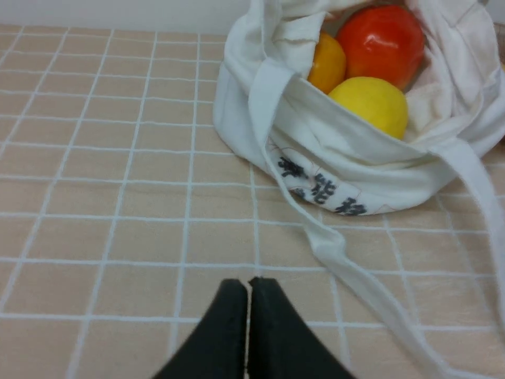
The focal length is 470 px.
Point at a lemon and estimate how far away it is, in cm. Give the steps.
Location: (373, 99)
Edges: (344, 81), (407, 121)
Apparent size = √((407 - 344)² + (121 - 81)²) = 75 px
True size ≈ 5.4 cm
Depth = focal length × true size / apparent size = 470 × 5.4 / 75 = 33.8 cm
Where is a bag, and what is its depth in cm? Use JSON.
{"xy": [361, 172], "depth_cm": 30.2}
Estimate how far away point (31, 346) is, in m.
0.239
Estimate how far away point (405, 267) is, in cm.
31.0
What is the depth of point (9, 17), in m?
0.510
